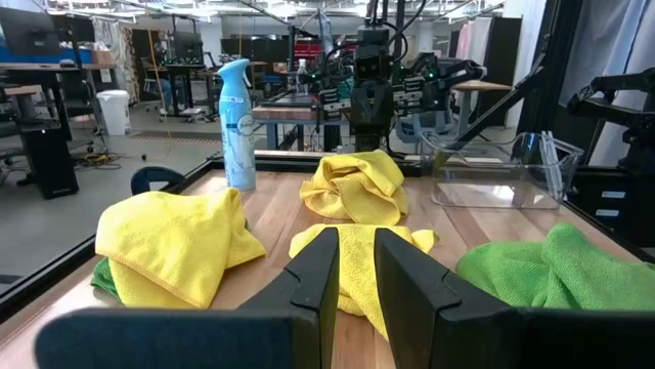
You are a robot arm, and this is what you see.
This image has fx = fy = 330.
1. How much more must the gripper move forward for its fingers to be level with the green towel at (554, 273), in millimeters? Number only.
168
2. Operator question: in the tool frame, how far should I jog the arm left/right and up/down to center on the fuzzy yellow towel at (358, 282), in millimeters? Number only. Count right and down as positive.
17, 136
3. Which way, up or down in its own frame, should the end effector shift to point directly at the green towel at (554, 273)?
down
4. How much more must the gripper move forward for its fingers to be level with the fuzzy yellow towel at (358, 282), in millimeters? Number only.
168
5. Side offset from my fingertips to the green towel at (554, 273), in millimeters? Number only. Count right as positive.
201
